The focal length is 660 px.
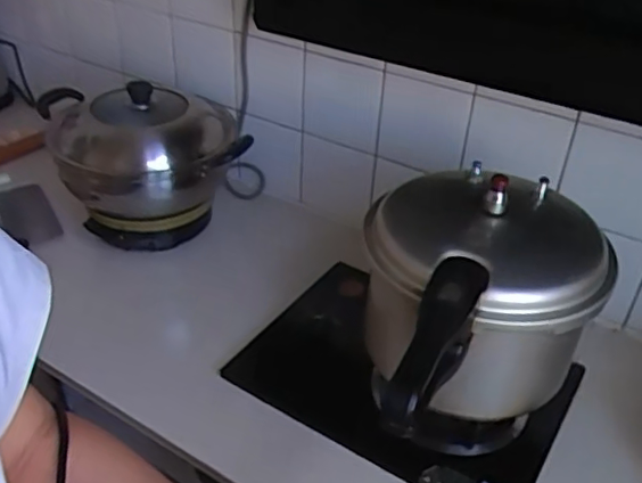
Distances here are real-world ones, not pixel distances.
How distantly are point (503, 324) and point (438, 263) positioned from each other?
0.09 metres

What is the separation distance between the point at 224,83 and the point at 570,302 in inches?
28.99

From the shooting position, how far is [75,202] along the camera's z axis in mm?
1071

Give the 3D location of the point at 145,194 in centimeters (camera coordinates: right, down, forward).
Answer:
(-26.7, -7.2, 100.8)

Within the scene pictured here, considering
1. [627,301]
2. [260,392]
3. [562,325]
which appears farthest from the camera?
[627,301]

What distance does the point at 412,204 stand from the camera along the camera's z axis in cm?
79.8

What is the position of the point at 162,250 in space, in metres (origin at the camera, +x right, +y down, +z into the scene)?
(-0.265, 0.014, 1.109)

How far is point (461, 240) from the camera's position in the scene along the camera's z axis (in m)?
0.70

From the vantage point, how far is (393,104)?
1032 mm

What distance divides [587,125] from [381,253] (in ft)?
1.26

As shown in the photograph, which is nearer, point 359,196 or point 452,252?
point 452,252

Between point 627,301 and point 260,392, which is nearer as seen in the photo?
point 260,392

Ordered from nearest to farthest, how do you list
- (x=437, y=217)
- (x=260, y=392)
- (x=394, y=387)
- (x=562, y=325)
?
(x=394, y=387) < (x=562, y=325) < (x=437, y=217) < (x=260, y=392)

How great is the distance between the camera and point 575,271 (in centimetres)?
68.9

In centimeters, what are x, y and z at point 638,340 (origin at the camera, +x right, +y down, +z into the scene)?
(48.6, 15.1, 101.6)

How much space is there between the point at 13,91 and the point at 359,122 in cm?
83.4

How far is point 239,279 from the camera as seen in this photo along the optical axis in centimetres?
113.4

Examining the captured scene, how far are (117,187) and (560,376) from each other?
66.7cm

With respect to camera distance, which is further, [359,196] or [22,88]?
[22,88]

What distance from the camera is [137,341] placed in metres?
1.09

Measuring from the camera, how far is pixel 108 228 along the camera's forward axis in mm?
1059

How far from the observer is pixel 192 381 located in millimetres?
1076

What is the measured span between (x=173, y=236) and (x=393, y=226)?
468mm
